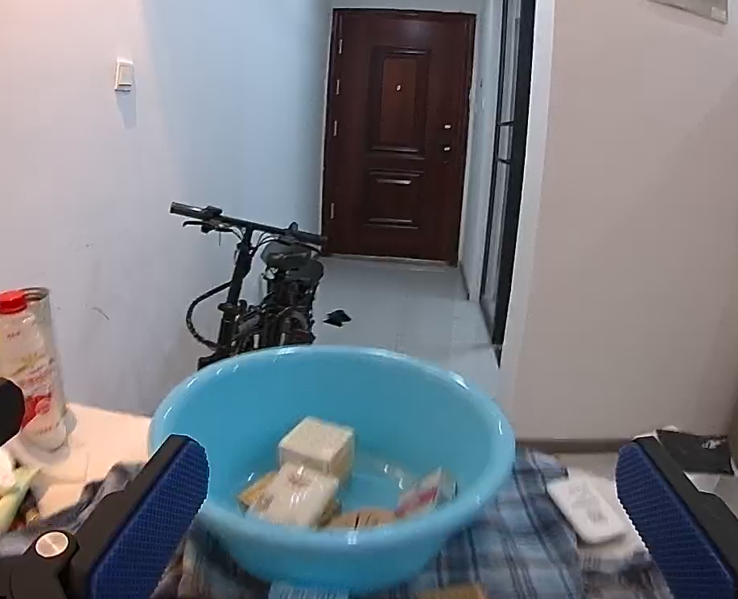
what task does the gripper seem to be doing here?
It looks like it's putting small items into a basin or picking them out of it.
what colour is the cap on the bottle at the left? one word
Red
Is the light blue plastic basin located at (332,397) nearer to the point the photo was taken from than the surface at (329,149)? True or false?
True.
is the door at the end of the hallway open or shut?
The door is shut.
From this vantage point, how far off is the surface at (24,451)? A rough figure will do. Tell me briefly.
44 cm, roughly.
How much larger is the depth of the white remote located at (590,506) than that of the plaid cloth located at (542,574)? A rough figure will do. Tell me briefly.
The white remote located at (590,506) is farther by 8 cm.
